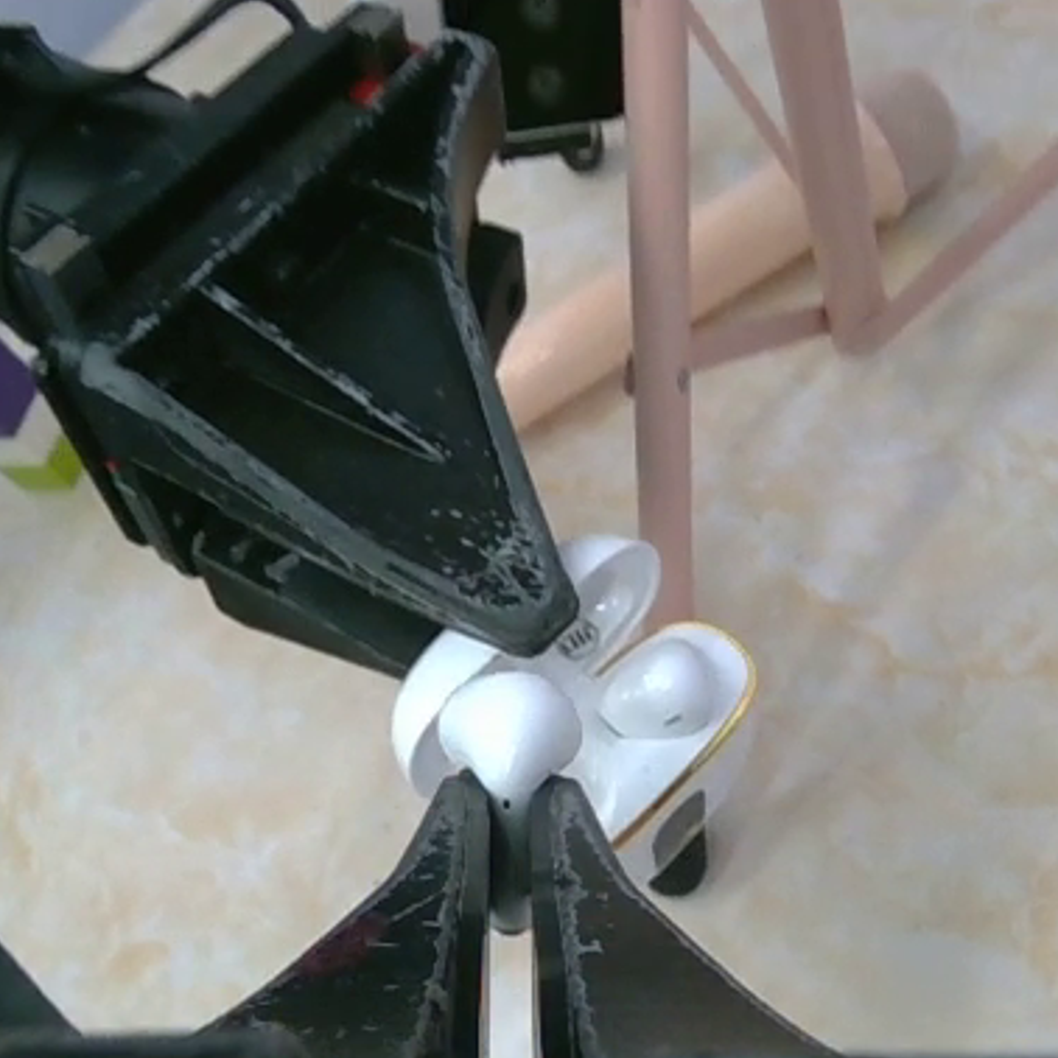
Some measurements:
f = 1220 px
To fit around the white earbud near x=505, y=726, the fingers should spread 15 millimeters.
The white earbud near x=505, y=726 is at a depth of 141 millimeters.
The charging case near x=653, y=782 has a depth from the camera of 182 millimeters.
